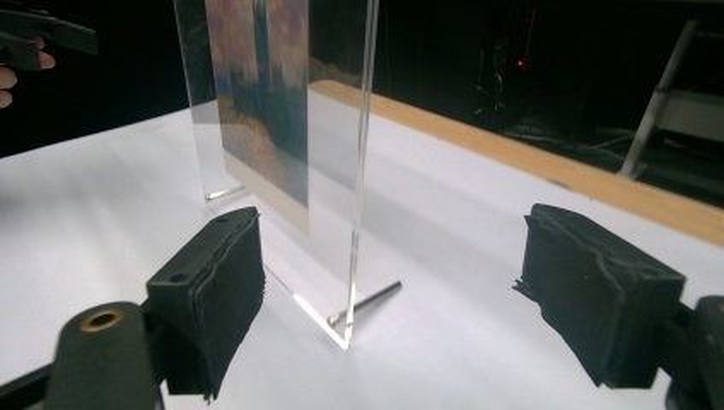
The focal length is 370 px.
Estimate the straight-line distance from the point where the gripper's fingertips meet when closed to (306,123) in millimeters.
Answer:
136

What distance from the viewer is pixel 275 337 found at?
10.43 inches

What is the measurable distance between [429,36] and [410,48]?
9.1 cm

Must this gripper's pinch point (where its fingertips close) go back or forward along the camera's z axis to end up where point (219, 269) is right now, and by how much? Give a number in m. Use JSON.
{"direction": "back", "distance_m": 0.041}

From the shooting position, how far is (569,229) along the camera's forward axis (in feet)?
0.264

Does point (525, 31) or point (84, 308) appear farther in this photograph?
point (525, 31)

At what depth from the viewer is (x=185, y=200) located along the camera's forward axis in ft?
1.361

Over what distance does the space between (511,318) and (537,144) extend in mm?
1817

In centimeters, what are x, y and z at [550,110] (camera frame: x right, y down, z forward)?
(94.0, -47.0, 183.5)

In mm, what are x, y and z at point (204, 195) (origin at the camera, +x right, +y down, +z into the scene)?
(-178, -10, 419)

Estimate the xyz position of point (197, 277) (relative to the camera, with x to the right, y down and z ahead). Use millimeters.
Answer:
(-29, 13, 66)

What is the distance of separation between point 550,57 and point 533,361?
1903 mm

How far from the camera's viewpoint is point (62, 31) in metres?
0.375

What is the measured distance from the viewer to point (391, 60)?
1639mm

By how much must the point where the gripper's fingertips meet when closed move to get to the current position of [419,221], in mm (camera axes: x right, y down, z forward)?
(48, 10, 253)

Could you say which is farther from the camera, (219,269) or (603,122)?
(603,122)

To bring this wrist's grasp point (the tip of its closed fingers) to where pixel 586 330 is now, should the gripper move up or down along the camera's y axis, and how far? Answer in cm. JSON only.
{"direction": "down", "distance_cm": 1.9}

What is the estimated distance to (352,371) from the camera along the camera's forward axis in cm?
24.2

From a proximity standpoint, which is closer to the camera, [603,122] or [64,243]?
[64,243]

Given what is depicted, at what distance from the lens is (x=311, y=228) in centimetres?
25.5

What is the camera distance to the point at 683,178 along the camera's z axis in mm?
1583

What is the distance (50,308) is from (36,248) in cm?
9.8

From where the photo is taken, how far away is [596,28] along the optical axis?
150.2 cm

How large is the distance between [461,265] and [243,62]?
23.6cm

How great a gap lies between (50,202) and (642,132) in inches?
70.57

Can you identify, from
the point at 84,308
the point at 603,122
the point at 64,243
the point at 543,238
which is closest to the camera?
the point at 543,238

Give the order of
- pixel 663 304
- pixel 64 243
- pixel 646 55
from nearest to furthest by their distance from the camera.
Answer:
pixel 663 304
pixel 64 243
pixel 646 55
